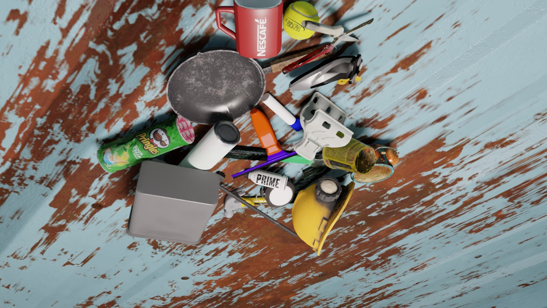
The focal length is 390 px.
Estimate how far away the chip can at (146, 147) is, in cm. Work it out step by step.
Edge pixels: (99, 161), (192, 125)
Real size across the view ≈ 23.0 cm
Apparent size = √((192 - 99)² + (161 - 125)²) = 100 px
Depth = focal length · real size / apparent size = 390 · 23.0 / 100 = 89.7 cm
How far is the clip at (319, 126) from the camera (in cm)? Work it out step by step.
Edge pixels: (339, 106), (301, 156)
Real size across the view ≈ 14.2 cm
Apparent size = √((339 - 301)² + (156 - 106)²) = 63 px
Depth = focal length · real size / apparent size = 390 · 14.2 / 63 = 87.9 cm
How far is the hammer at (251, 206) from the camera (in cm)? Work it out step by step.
Edge pixels: (217, 172), (294, 236)
Real size across the view ≈ 29.3 cm
Apparent size = √((294 - 217)² + (236 - 172)²) = 100 px
Depth = focal length · real size / apparent size = 390 · 29.3 / 100 = 114.3 cm
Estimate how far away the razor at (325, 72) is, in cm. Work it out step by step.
Edge pixels: (290, 82), (359, 72)
Real size across the view ≈ 14.3 cm
Apparent size = √((359 - 290)² + (82 - 72)²) = 70 px
Depth = focal length · real size / apparent size = 390 · 14.3 / 70 = 79.7 cm
